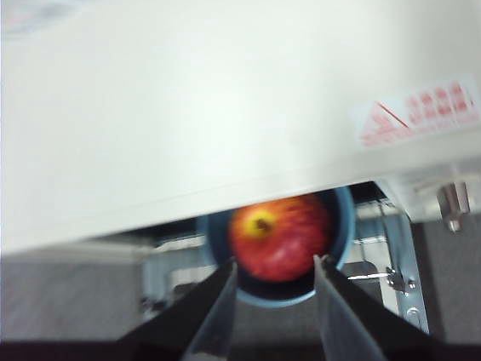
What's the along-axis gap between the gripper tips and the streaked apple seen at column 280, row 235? Looks like 11.7 cm.
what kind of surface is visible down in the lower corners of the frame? It's a plain dark grey surface, out of focus.
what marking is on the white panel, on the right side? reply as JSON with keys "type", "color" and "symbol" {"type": "warning label", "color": "red", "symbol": "triangle"}
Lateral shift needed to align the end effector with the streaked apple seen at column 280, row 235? 0.1 cm right.
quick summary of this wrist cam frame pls A blurry view past a large white panel and dark gripper fingers shows a red and yellow fruit that looks like an apple in a dark blue round container, with metal hardware around it.
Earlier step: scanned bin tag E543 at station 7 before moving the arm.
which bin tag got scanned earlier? The scanned bin tag was E543.
